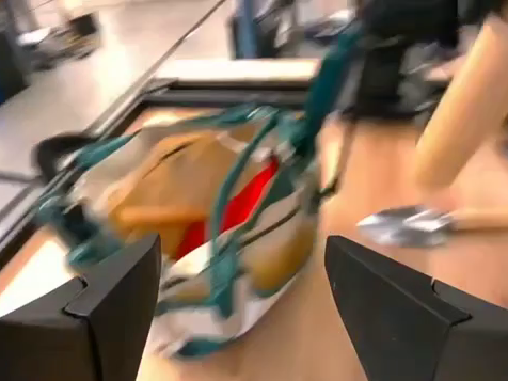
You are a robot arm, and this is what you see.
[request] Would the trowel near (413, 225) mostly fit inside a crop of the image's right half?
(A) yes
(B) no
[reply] (A) yes
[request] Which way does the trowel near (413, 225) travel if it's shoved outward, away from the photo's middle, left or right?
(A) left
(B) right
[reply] (B) right
